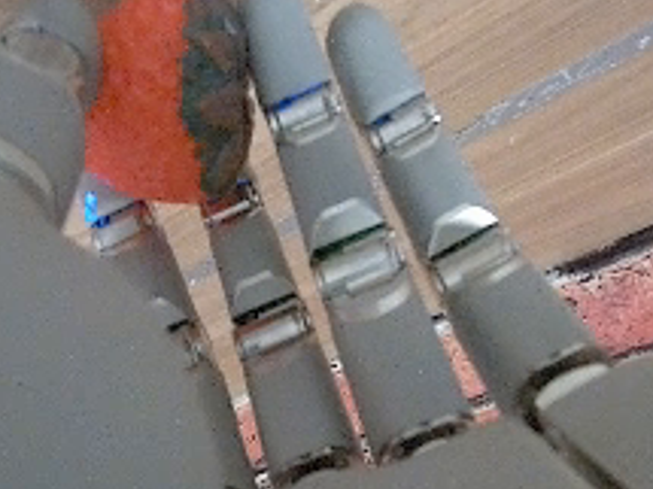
1. In terms of depth, which comes first from the camera: point (639,329) or point (526,34)?
[1] point (639,329)
[2] point (526,34)
[2] point (526,34)
2. Is the distance from the camera to point (624,37) smaller than the distance from the camera to point (457,1)?
[1] Yes
[2] No
[2] No
3. Estimate how far from the lens point (618,329) is.
[1] 2186 millimeters
[2] 257 millimeters
[3] 1071 millimeters
[4] 525 millimeters
[4] 525 millimeters
